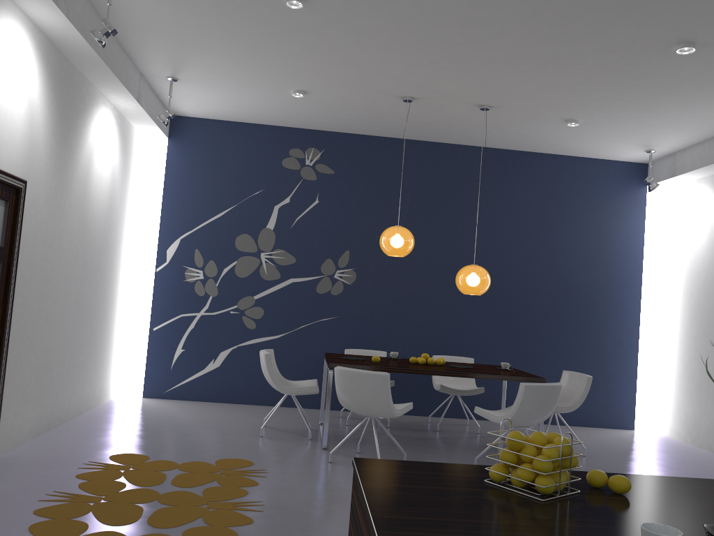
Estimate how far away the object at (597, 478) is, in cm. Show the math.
Endpoints: (586, 478), (608, 478)
Real size ≈ 6.5 cm
Size in the image = 608 − 586 = 22 px
Focal length ≈ 620 px
Depth = focal length × real size ÷ size in the image = 620 × 6.5 ÷ 22 = 183.2 cm
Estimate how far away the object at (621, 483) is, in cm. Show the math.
Endpoints: (607, 484), (631, 484)
Real size ≈ 6.7 cm
Size in the image = 631 − 607 = 24 px
Depth = focal length × real size ÷ size in the image = 620 × 6.7 ÷ 24 = 173.1 cm
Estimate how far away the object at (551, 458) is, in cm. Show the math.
Endpoints: (553, 450), (553, 470)
Real size ≈ 5.6 cm
Size in the image = 470 − 450 = 20 px
Depth = focal length × real size ÷ size in the image = 620 × 5.6 ÷ 20 = 173.6 cm
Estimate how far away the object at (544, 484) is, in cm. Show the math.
Endpoints: (534, 484), (554, 484)
Real size ≈ 5.5 cm
Size in the image = 554 − 534 = 20 px
Depth = focal length × real size ÷ size in the image = 620 × 5.5 ÷ 20 = 170.5 cm
